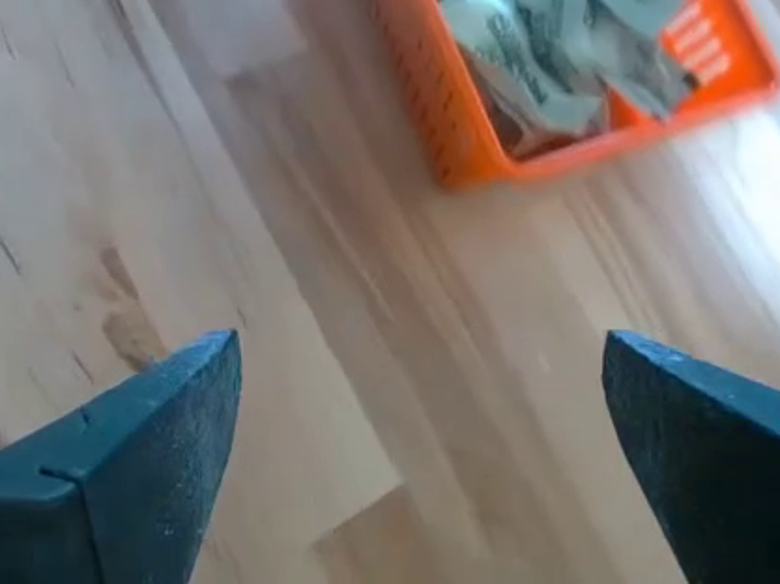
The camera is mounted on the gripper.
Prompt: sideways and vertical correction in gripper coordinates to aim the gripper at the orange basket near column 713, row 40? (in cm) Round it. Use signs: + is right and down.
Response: 11, -5

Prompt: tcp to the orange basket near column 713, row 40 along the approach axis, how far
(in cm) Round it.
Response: 13

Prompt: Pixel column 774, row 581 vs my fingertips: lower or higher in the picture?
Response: lower

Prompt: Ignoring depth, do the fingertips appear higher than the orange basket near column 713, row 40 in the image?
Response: no

